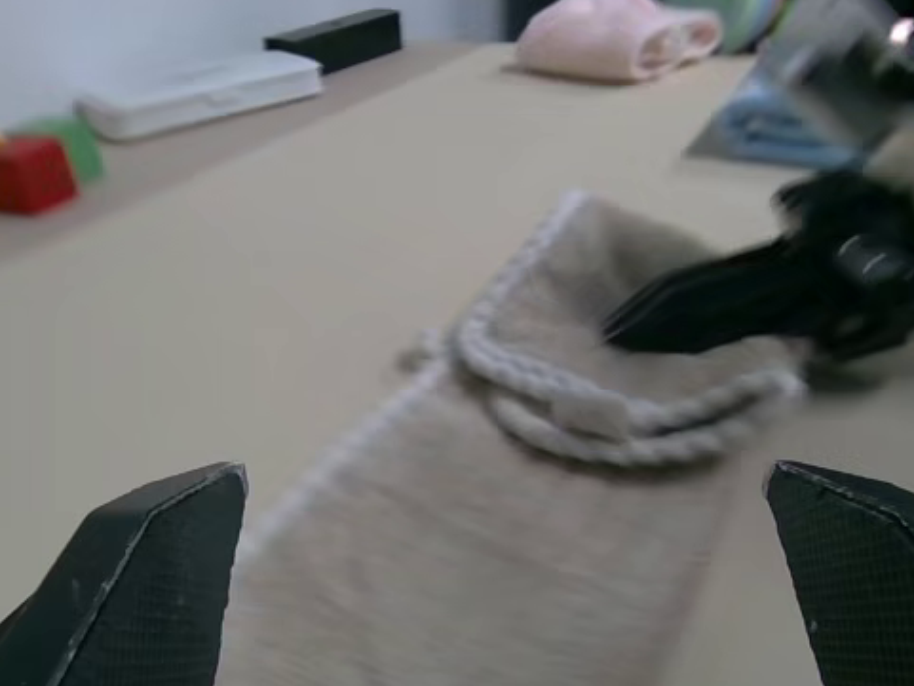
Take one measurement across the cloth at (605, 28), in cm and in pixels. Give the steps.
Real span: about 17.6 cm
Opposite edges: (530, 22), (718, 38)
Span in pixels = sqrt((718 - 530)^2 + (38 - 22)^2) = 189 px
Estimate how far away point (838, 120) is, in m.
0.247
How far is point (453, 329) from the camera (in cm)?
29.6
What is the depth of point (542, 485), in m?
0.221
